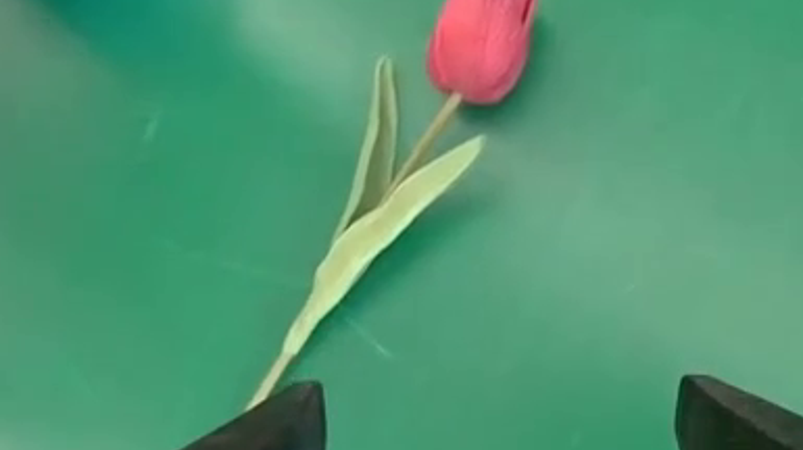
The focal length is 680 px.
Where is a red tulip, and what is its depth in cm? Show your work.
Pixel: (482, 30)
Endpoints: (439, 17), (528, 47)
Apparent size = √((528 - 439)² + (47 - 17)²) = 94 px
Real size ≈ 3.2 cm
Depth = focal length · real size / apparent size = 680 · 3.2 / 94 = 23.1 cm
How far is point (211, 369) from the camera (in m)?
0.280
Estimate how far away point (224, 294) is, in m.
0.284
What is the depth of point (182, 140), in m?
0.305
